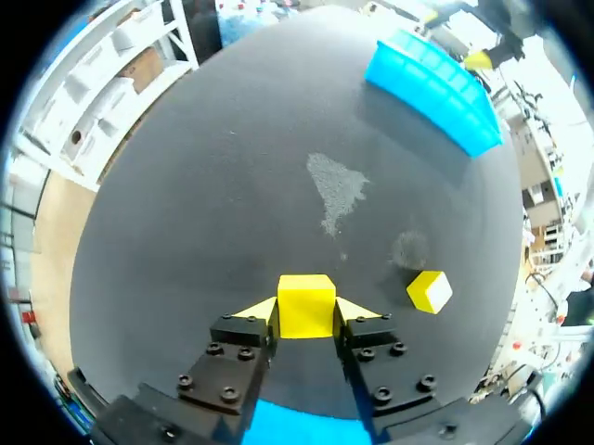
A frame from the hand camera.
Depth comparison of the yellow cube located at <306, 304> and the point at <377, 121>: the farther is the point at <377, 121>.
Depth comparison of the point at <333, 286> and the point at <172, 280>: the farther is the point at <172, 280>.
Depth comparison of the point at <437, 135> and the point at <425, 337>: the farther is the point at <437, 135>.
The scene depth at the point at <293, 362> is 14.1 cm.
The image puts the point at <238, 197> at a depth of 16.0 cm.
